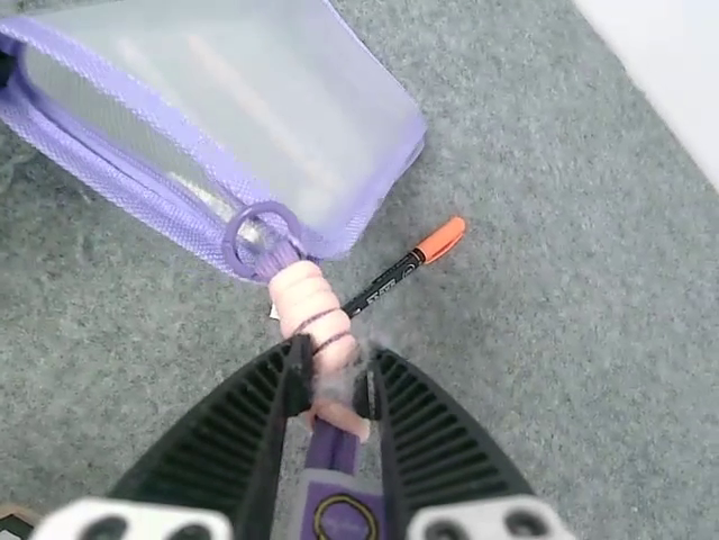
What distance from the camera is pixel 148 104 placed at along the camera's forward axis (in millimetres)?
158

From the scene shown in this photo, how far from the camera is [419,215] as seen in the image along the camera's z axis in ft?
1.15

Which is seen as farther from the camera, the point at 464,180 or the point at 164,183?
the point at 464,180

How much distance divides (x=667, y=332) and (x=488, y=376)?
18.5 cm

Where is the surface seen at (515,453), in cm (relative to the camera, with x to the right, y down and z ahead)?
(10.4, 13.1, 36.5)

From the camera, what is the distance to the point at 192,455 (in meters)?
0.09

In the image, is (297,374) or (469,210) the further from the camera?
(469,210)

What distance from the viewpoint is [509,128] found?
0.38 metres

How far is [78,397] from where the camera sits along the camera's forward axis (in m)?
0.27

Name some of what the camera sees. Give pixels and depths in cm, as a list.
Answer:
- pink pull charm [307,296]: 14.4 cm

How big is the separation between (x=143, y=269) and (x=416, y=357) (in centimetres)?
17.8

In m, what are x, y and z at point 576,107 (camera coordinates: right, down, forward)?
(0.167, -0.132, 0.411)

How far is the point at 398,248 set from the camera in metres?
0.34

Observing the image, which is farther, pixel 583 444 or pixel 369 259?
pixel 583 444

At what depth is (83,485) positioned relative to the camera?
266 mm

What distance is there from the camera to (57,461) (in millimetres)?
262

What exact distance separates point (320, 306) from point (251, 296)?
172 mm

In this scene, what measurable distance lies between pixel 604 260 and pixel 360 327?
21.9cm
